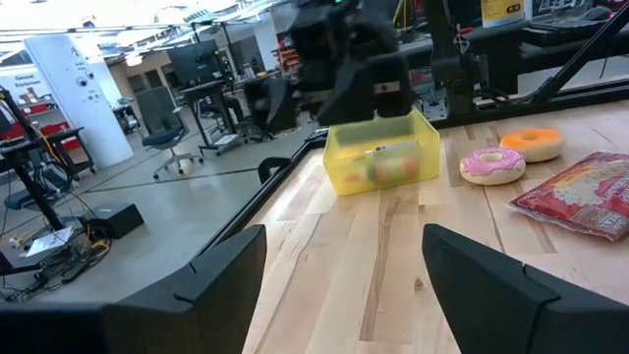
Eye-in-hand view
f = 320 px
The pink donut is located 15.8 inches from the end effector's fingertips.
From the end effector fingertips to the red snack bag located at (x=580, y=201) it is 13.7 inches.
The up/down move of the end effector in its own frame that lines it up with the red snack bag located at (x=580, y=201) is 3.1 inches down.
